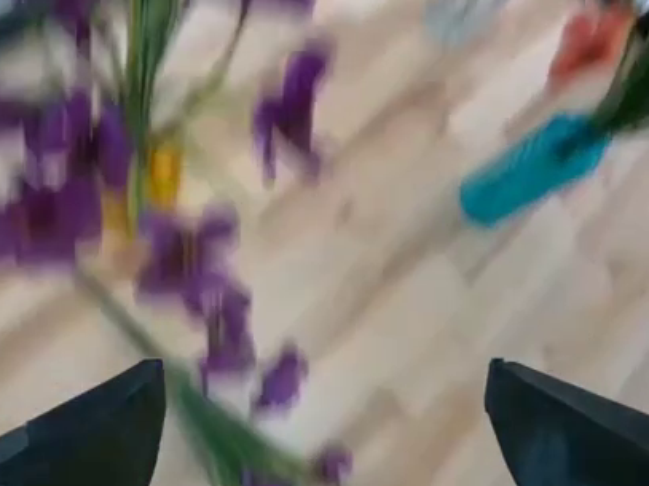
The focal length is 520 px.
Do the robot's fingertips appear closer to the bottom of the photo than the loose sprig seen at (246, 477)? no
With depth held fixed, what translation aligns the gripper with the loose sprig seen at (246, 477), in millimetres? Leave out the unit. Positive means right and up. (-38, -202)
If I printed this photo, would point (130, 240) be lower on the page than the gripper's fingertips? no
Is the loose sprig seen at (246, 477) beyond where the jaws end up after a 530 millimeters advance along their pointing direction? no
